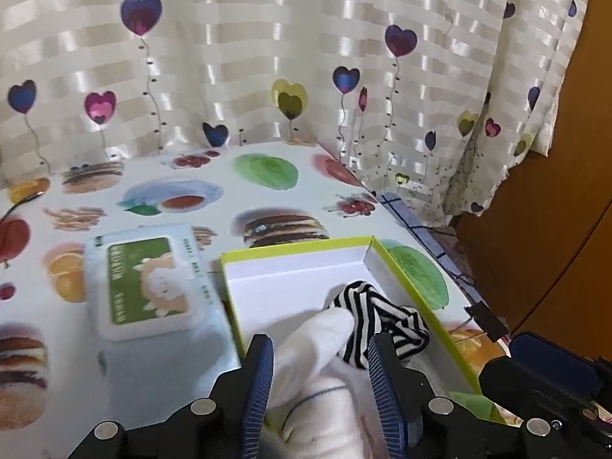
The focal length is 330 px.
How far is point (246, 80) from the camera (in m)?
0.458
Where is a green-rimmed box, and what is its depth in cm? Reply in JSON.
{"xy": [298, 251], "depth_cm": 29.8}
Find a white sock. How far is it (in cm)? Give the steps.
Position in the image: (320, 360)
Endpoints: (285, 339), (320, 372)
Span in the image = √((320 − 285)² + (372 − 339)²) = 48 px
Real span ≈ 2.8 cm
Depth = focal length × real span / span in the image = 330 × 2.8 / 48 = 19.2 cm
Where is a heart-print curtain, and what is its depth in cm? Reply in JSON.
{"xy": [266, 27], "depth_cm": 40.6}
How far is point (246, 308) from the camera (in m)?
0.268
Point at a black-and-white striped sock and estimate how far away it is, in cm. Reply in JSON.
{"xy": [376, 317], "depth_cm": 25.0}
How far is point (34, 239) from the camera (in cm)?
26.3
